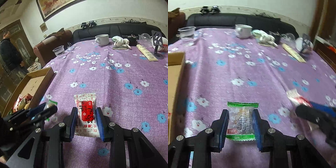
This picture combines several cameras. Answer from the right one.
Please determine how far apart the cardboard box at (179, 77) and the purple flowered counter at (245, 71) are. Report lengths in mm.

About 158 millimeters apart.

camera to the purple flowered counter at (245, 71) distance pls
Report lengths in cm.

The camera is 25.3 centimeters from the purple flowered counter at (245, 71).

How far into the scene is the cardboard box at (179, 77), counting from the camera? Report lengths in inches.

5.9 inches, roughly.

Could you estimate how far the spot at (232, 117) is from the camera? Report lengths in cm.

Around 11.4 centimeters.

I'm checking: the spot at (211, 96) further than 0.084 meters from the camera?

Yes.

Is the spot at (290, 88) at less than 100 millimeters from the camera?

No.

